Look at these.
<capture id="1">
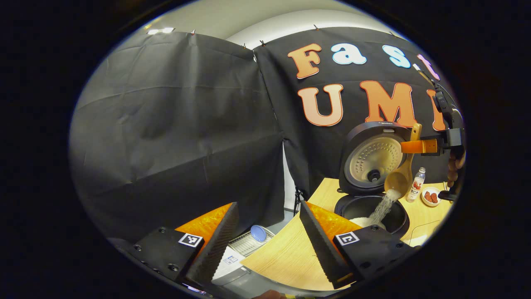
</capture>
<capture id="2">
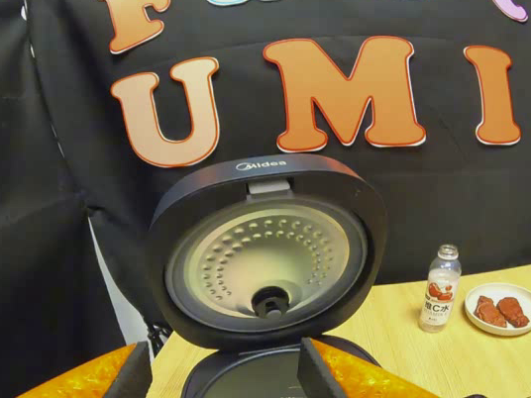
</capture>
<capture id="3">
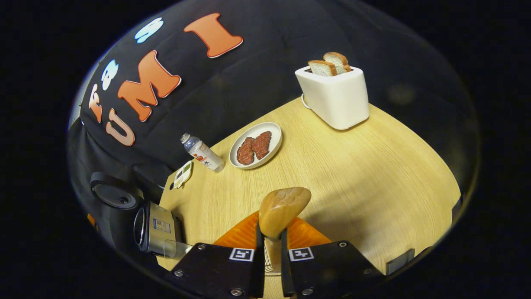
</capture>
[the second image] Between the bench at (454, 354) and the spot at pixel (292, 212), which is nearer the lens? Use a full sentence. The spot at pixel (292, 212) and the bench at (454, 354) differ in depth, and the closer of them is the spot at pixel (292, 212).
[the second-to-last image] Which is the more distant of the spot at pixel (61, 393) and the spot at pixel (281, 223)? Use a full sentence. Comparing how far the spot at pixel (61, 393) and the spot at pixel (281, 223) are from the camera, the farther is the spot at pixel (281, 223).
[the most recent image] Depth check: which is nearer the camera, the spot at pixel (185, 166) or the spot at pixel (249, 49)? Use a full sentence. Between the spot at pixel (249, 49) and the spot at pixel (185, 166), the nearer to the camera turns out to be the spot at pixel (249, 49).
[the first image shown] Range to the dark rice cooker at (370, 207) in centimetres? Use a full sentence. Along the camera's viewing axis, the dark rice cooker at (370, 207) is 29.6 centimeters out.
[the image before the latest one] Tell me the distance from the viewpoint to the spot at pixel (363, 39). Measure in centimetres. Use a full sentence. Looking through the camera, the spot at pixel (363, 39) is about 63.8 centimeters away.
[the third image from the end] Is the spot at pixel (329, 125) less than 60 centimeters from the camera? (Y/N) N
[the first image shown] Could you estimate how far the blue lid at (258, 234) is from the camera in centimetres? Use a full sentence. The blue lid at (258, 234) lies at roughly 93.3 centimeters from the camera.
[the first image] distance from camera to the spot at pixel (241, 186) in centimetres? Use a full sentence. The camera sees the spot at pixel (241, 186) at a depth of 75.2 centimeters.
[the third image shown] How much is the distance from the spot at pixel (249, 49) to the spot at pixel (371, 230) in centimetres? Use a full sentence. In the real scene, the spot at pixel (249, 49) and the spot at pixel (371, 230) are separated by 69.9 centimeters, point to point.
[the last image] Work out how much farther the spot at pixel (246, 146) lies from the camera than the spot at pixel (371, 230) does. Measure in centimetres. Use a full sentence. How much farther the spot at pixel (246, 146) is than the spot at pixel (371, 230) from the camera: 34.2 centimeters.
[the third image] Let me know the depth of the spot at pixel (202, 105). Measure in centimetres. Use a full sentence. The spot at pixel (202, 105) sits 55.2 centimeters from the camera.
